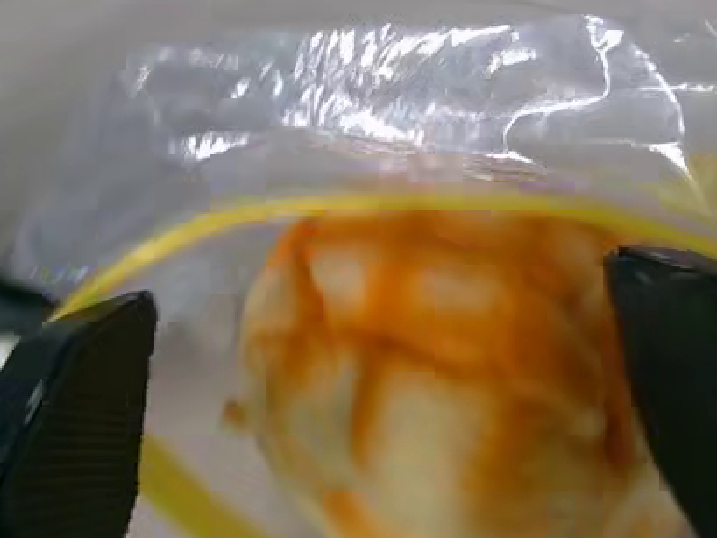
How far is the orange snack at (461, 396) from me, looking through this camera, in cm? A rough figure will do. 9 centimetres
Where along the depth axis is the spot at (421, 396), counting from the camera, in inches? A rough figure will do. 4 inches
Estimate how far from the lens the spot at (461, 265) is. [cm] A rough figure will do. 10 centimetres
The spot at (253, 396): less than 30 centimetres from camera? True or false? true
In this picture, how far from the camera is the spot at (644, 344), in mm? 88 millimetres
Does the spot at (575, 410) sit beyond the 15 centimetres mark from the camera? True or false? false
